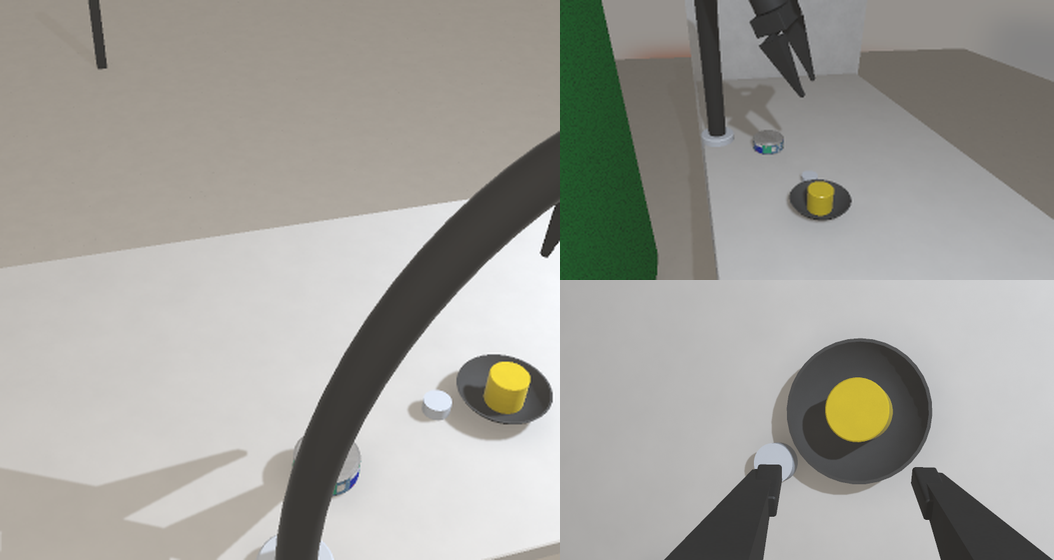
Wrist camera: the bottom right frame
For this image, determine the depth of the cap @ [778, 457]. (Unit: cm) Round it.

That's 43 cm.

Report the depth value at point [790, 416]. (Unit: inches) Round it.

Maybe 17 in.

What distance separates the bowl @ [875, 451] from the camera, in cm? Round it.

Close to 42 cm.

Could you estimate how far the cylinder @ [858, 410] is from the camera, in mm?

Roughly 381 mm from the viewpoint.

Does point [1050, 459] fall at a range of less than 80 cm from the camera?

Yes.

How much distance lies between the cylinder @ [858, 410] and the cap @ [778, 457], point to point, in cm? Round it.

It's about 10 cm.

